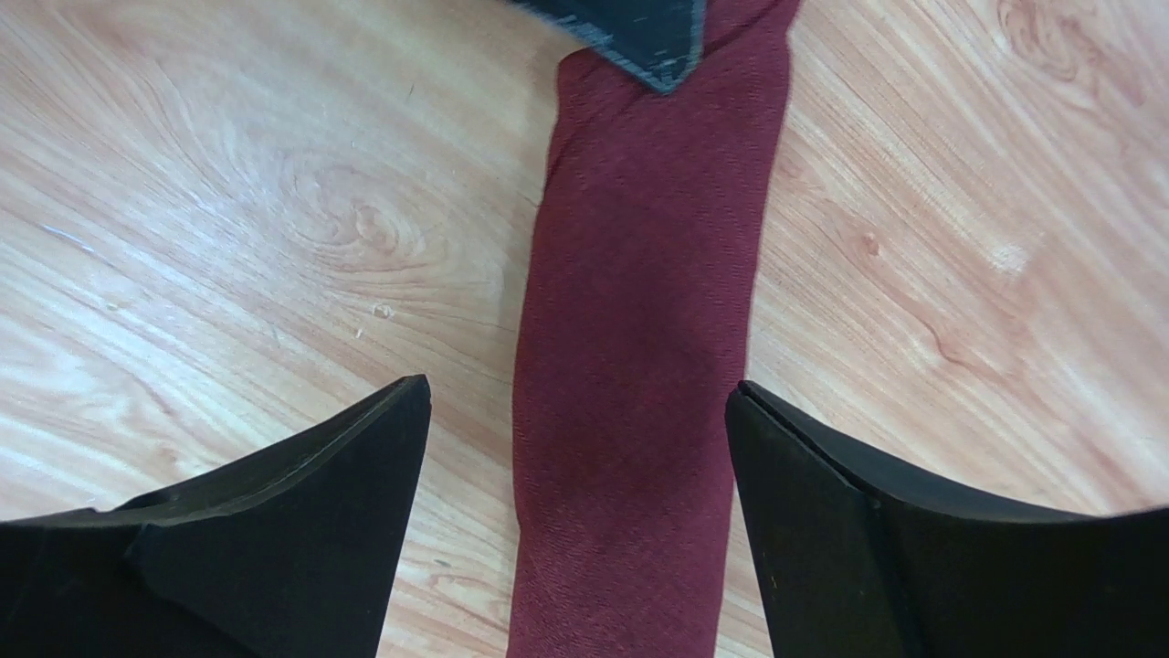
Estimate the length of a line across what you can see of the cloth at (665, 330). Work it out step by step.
True size ≈ 6.4 cm
Opposite edges: (522, 312), (746, 341)
Size in the image = √((746 − 522)² + (341 − 312)²) = 226 px
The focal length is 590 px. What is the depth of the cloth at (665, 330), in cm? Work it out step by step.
Distance from the camera = focal length × true size ÷ size in the image = 590 × 6.4 ÷ 226 = 16.7 cm
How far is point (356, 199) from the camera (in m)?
0.175
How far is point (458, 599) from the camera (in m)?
0.207
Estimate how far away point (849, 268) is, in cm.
21.8
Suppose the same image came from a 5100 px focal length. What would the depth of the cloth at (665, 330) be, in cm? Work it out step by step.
Distance from the camera = focal length × true size ÷ size in the image = 5100 × 6.4 ÷ 226 = 144.4 cm
